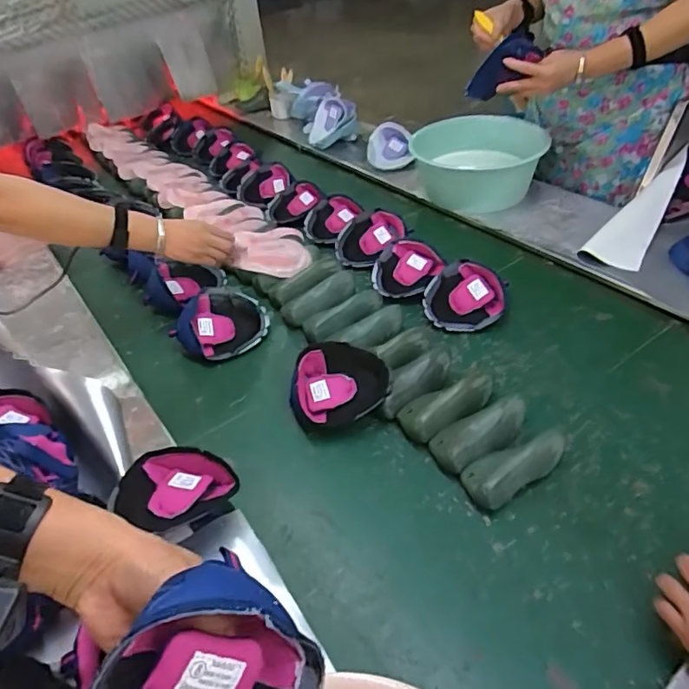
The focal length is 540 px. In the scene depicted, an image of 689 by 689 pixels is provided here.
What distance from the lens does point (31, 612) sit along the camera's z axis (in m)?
0.56

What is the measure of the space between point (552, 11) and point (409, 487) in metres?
1.05

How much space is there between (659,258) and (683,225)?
0.440ft

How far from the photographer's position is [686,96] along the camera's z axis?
1131mm

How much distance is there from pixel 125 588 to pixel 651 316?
0.94m

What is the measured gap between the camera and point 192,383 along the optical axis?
0.92m

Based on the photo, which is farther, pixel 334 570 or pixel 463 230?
pixel 463 230

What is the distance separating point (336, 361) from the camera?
2.790ft

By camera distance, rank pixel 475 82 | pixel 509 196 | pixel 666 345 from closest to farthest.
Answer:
pixel 666 345 < pixel 475 82 < pixel 509 196

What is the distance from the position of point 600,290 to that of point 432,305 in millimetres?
331

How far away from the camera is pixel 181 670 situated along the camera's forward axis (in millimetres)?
291

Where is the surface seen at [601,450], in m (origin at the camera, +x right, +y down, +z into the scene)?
(0.358, 0.148, 0.748)

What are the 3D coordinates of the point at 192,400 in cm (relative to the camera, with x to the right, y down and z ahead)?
(-25.4, 9.3, 89.5)

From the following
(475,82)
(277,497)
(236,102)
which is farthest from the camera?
(236,102)

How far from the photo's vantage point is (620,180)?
122.9 centimetres

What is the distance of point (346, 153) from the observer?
1718 mm

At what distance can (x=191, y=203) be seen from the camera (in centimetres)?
139.4

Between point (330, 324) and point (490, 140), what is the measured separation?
2.416 feet

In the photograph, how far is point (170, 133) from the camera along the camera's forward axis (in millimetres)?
1910

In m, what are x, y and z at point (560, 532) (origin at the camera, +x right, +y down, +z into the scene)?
(0.266, 0.232, 0.664)

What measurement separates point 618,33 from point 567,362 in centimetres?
68.2

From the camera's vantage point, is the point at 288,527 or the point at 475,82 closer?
the point at 288,527

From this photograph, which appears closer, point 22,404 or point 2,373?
point 22,404
